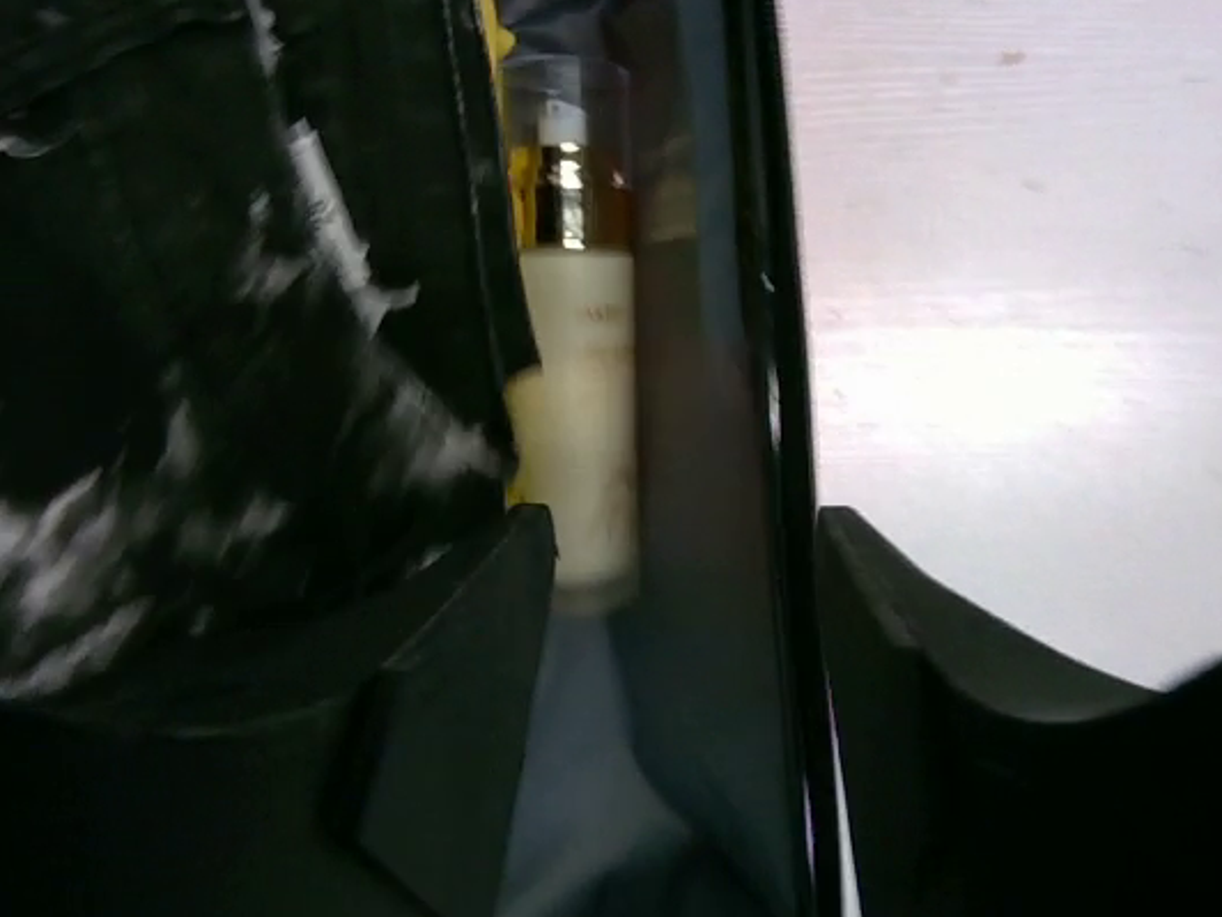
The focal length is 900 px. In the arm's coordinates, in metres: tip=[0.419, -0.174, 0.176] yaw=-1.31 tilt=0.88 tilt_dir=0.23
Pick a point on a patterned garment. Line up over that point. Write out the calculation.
Patterned garment: at (242, 414)
Going straight down, the gripper lands at: (680, 482)
Offset right in the picture ≈ -0.090 m
Offset up in the picture ≈ 0.019 m
Picture right, in the arm's axes = (cos(yaw), sin(yaw)) = (cos(-1.31), sin(-1.31)) = (0.258, -0.966)
Picture up, in the arm's axes = (-sin(yaw), cos(yaw)) = (0.966, 0.258)
Move = offset right * picture right + offset up * picture up = -0.090 * (0.258, -0.966) + 0.019 * (0.966, 0.258) = (-0.005, 0.092) m
New position = tip + move = (0.419, -0.174) + (-0.005, 0.092) = (0.414, -0.082) m
Length of the move = sqrt((-0.005)^2 + 0.092^2) = 0.092 m
Lined up already (within 0.02 m)? 0.092 >= 0.02, so no
